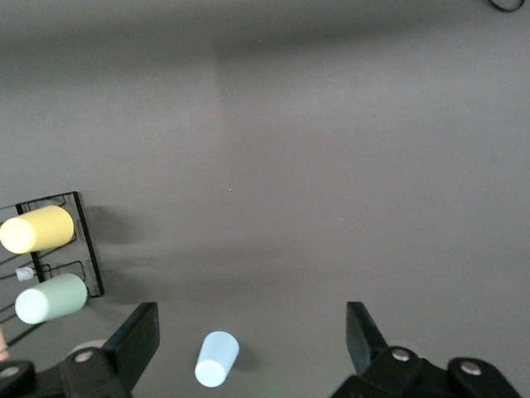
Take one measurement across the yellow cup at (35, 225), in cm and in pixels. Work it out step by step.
Real size ≈ 6.7 cm
Opposite edges: (32, 210), (40, 249)
Size in the image = √((40 - 32)² + (249 - 210)²) = 40 px
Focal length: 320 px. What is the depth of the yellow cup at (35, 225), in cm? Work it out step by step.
Depth = focal length × real size / size in the image = 320 × 6.7 / 40 = 53.6 cm
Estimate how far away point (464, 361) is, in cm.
10.0
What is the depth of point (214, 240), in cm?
63.3
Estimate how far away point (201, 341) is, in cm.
67.6
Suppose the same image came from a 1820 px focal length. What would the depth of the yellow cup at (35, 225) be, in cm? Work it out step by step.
Depth = focal length × real size / size in the image = 1820 × 6.7 / 40 = 304.9 cm
